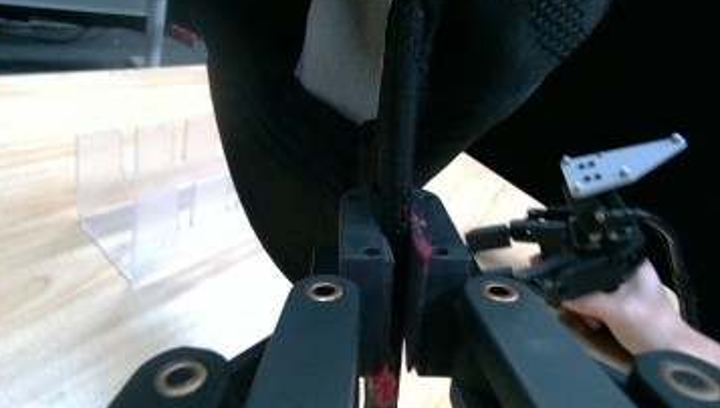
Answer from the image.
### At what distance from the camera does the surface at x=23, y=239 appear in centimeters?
26.3

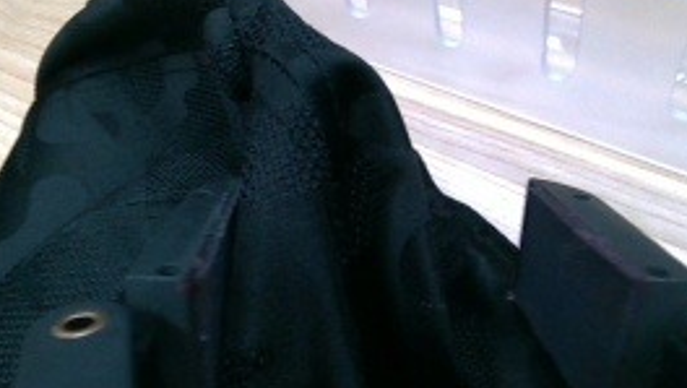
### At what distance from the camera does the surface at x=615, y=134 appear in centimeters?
18.8

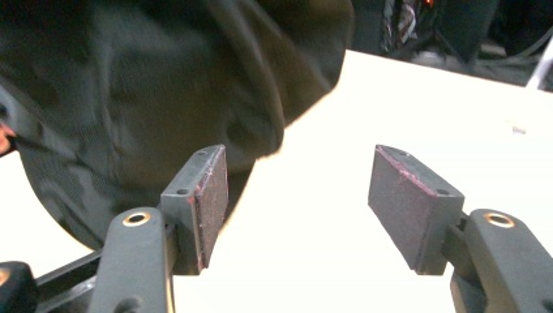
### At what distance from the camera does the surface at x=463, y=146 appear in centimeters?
31.7

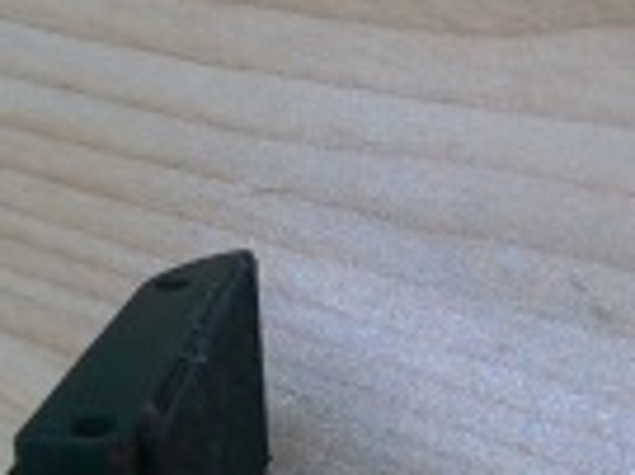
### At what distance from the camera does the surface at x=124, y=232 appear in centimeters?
12.4

